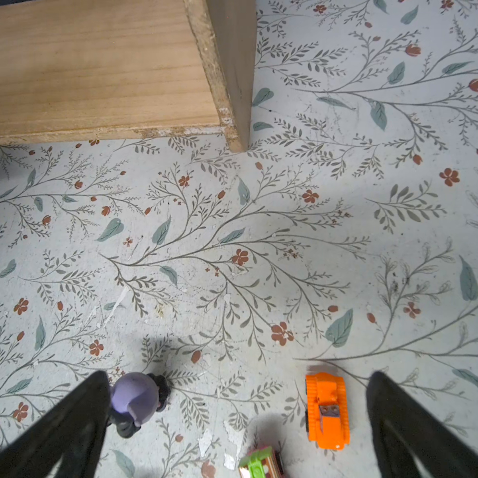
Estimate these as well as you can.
To grasp the orange car at pixel [327, 409], the jaws have to slide right.
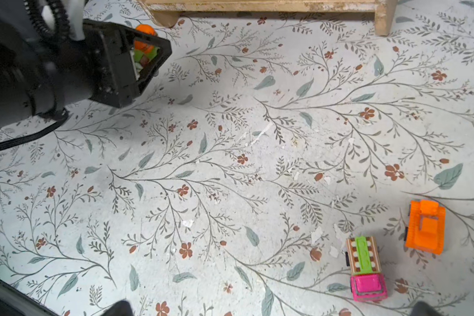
To grasp the pink-and-green car at pixel [365, 268], the jaws have to slide right.
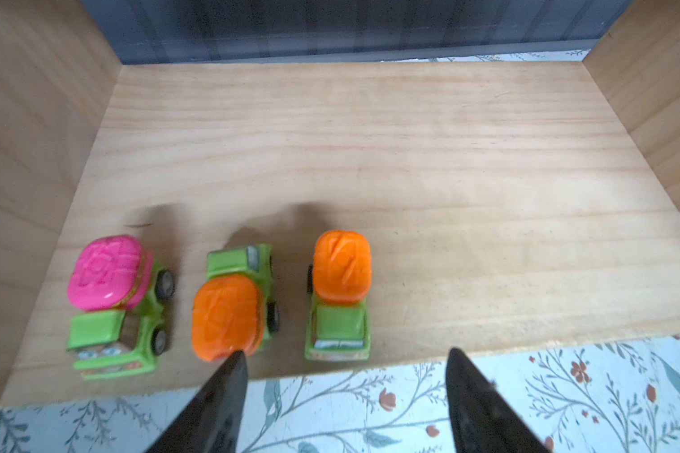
To grasp the pink-topped car at pixel [115, 302], the jaws have to slide left.
